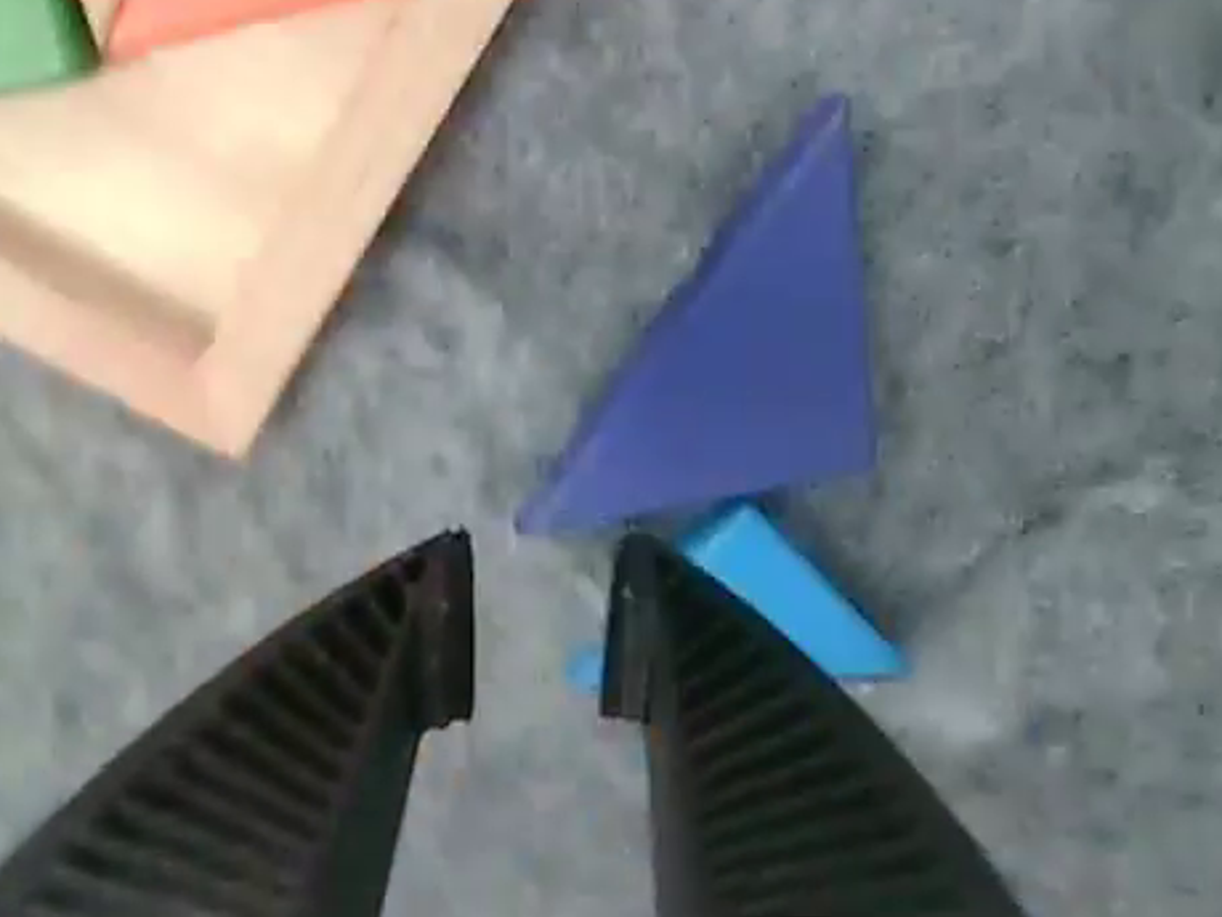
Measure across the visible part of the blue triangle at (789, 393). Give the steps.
Actual size ~ 3.2 cm
Endpoints: (667, 301), (873, 456)
Size in the image = sqrt((873 - 667)**2 + (456 - 301)**2) = 258 px
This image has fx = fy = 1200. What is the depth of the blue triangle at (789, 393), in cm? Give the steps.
Depth = focal length * actual size / size in the image = 1200 * 3.2 / 258 = 14.9 cm
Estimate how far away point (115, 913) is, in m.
0.08
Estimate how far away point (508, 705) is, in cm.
17.2
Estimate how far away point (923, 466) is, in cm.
15.9
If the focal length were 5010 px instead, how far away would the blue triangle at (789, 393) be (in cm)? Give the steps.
Depth = focal length * actual size / size in the image = 5010 * 3.2 / 258 = 62.1 cm
